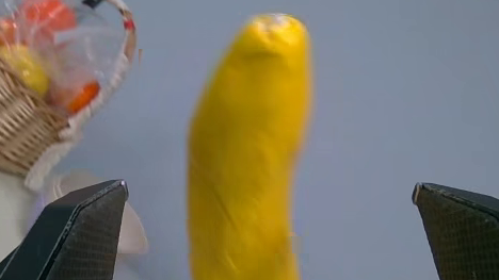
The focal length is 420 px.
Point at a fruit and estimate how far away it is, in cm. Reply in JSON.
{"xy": [18, 55], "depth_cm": 50.8}
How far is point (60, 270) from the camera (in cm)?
6.6
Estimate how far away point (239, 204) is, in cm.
11.9
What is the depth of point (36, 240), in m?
0.069
